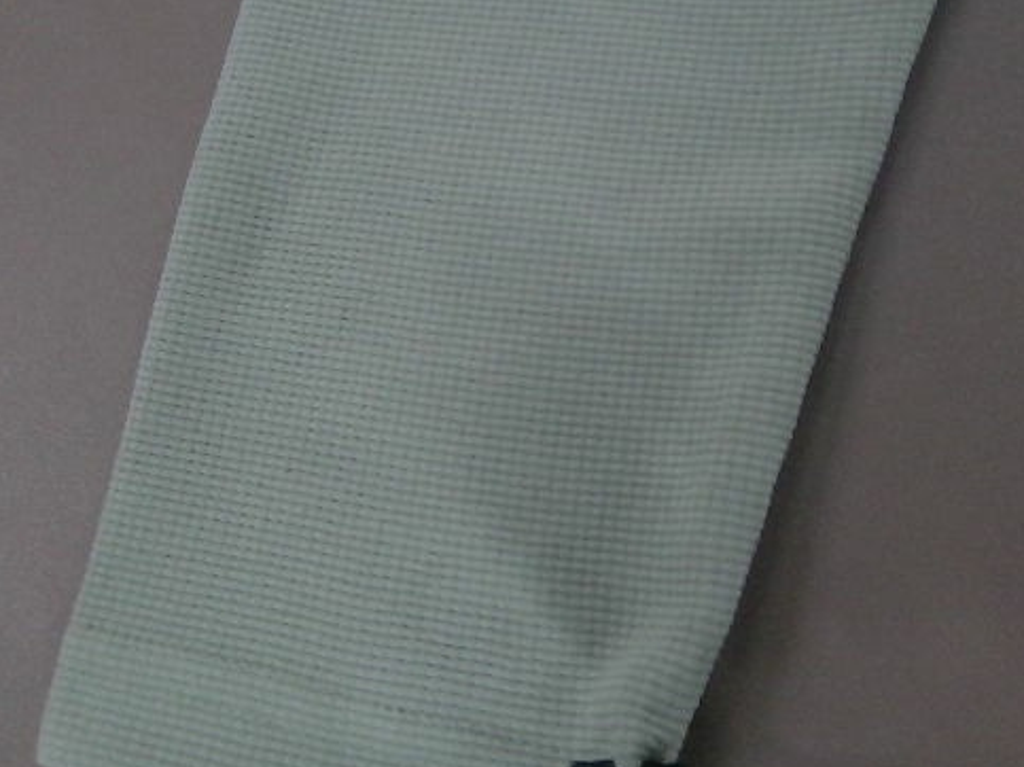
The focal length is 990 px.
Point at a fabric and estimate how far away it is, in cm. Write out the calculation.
Position in the image: (575, 41)
Edge pixels: (193, 172), (812, 359)
Size in the image = sqrt((812 - 193)^2 + (359 - 172)^2) = 647 px
Real size: about 12.9 cm
Distance = focal length * real size / size in the image = 990 * 12.9 / 647 = 19.7 cm
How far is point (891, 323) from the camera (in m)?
0.171
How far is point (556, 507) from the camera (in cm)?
17.2
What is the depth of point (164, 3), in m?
0.216
